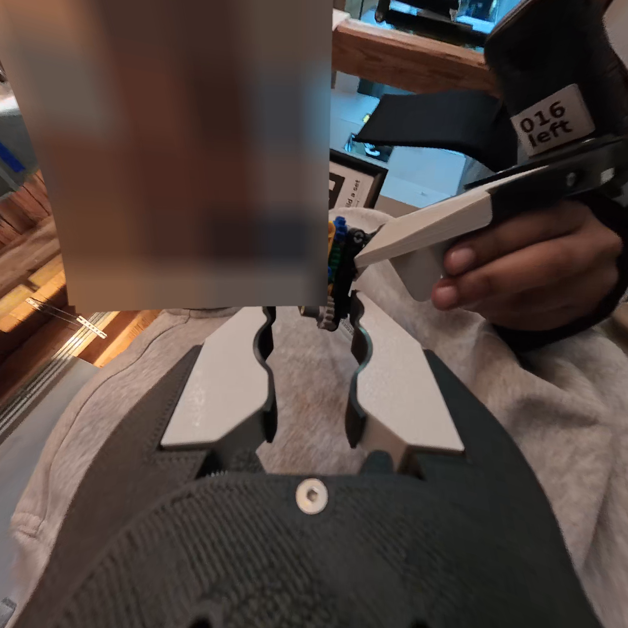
(1) Between the framed sign at 357,190 and the surface at 32,411, which is nearer the lens?
Solution: The framed sign at 357,190 is nearer.
(2) Using depth, how far is the assembly at 343,268 from the surface at 595,178?
Solution: 118 millimetres or so.
(3) The assembly at 343,268: less than 190 millimetres from camera?
Solution: yes
(4) How far apart are the framed sign at 357,190 and the surface at 39,419 in real space, point to point?
Solution: Around 3015 millimetres.
(5) Which is farther away in this picture, the surface at 595,178 or the surface at 550,561?
Solution: The surface at 595,178 is further.
(6) The surface at 604,541 or the surface at 39,419, which one's closer?
Solution: The nearer one is the surface at 604,541.
